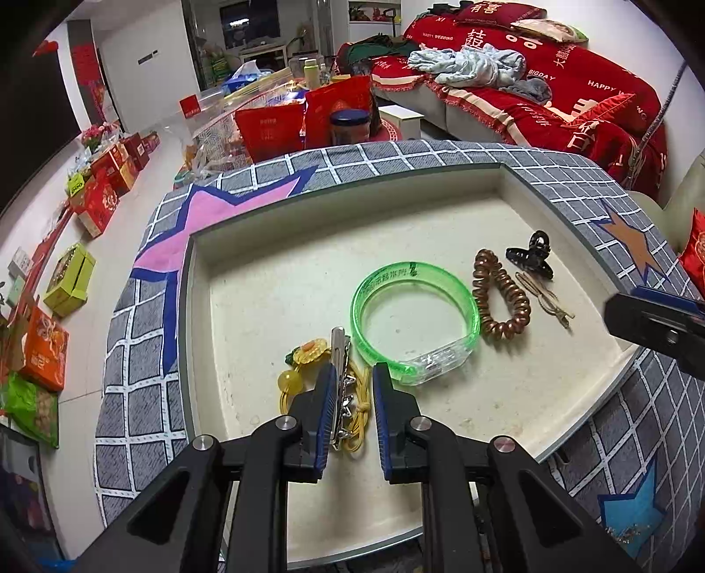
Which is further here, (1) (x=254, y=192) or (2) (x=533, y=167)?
(2) (x=533, y=167)

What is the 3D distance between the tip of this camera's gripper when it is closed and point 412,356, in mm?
38

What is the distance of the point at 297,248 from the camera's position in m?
0.200

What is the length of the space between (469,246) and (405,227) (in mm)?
53

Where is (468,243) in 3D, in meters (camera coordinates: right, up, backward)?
(0.089, 0.046, -0.198)

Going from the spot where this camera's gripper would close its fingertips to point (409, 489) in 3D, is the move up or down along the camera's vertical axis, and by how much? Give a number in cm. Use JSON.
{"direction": "down", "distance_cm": 5.8}

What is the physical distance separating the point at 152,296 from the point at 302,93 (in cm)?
75.0

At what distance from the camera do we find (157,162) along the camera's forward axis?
1740 millimetres

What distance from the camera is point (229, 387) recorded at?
0.471ft

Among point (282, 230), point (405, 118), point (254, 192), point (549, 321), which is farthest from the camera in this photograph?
point (405, 118)

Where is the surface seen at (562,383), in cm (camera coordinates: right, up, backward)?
(13.3, -5.2, -13.1)

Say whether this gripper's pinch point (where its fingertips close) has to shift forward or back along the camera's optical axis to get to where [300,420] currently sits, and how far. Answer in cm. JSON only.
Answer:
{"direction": "back", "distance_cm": 5.2}

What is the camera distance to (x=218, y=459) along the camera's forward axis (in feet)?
0.202

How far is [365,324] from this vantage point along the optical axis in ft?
0.530

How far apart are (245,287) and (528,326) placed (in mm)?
197

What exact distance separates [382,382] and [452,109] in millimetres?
1508

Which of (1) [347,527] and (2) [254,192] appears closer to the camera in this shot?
(1) [347,527]

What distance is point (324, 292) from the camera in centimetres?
17.8

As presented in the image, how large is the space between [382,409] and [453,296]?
10.0 cm

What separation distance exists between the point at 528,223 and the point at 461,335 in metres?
0.151

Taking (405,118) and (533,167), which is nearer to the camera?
(533,167)

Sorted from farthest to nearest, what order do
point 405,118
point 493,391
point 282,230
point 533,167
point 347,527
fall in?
point 405,118, point 533,167, point 282,230, point 493,391, point 347,527

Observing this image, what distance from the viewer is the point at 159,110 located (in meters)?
2.533

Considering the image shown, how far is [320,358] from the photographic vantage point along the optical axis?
0.140 m

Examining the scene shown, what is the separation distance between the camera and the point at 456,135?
4.000ft

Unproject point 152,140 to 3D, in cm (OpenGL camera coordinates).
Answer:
(-223.0, 177.1, -195.0)

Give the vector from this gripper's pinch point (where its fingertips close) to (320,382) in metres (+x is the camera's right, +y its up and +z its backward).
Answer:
(-0.013, 0.003, 0.027)
